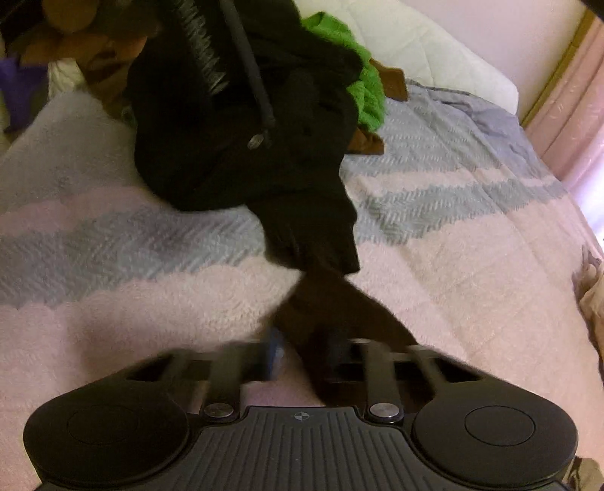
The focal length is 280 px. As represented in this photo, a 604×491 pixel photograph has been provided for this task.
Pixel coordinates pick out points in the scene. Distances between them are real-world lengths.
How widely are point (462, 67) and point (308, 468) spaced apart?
95.9 cm

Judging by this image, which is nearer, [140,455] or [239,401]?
[140,455]

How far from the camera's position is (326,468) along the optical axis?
1.53 inches

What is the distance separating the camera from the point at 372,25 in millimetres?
442

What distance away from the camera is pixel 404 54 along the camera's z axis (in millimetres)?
514

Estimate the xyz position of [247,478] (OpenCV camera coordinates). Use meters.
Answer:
(-0.008, 0.036, 0.036)

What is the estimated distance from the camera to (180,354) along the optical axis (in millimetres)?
85

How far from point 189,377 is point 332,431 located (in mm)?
45

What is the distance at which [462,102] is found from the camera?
60.1 cm

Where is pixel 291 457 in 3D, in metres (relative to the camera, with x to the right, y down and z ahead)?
(-0.001, 0.035, 0.042)

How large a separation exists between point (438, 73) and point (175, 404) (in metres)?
0.863

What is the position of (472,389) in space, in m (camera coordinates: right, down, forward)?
(0.045, 0.033, 0.056)

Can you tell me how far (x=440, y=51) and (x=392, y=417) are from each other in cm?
85.2

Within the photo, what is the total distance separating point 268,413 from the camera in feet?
0.185

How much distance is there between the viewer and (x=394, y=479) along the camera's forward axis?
0.035m

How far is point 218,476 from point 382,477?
0.090 feet

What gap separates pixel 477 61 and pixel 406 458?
1.035 meters

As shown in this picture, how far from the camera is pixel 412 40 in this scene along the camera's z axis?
496 mm

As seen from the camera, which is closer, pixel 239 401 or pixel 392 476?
pixel 392 476

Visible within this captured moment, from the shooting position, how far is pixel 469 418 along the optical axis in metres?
0.047
